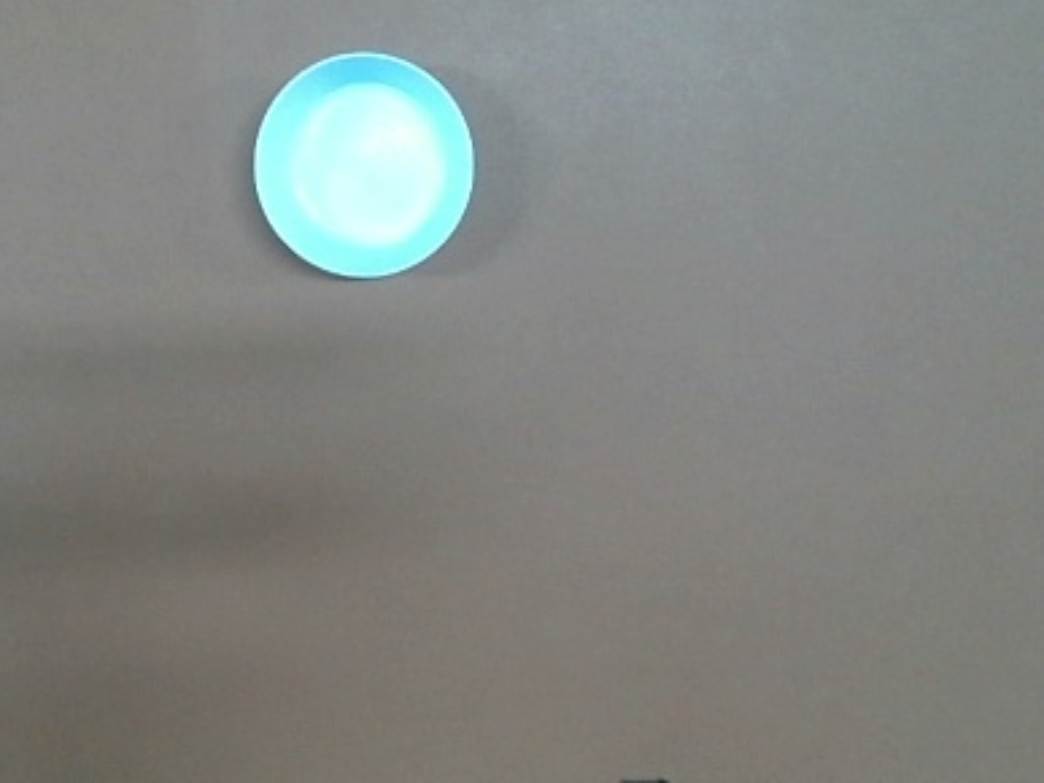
**Can the hand, opened 3 inches, get around the blue bowl?**
no

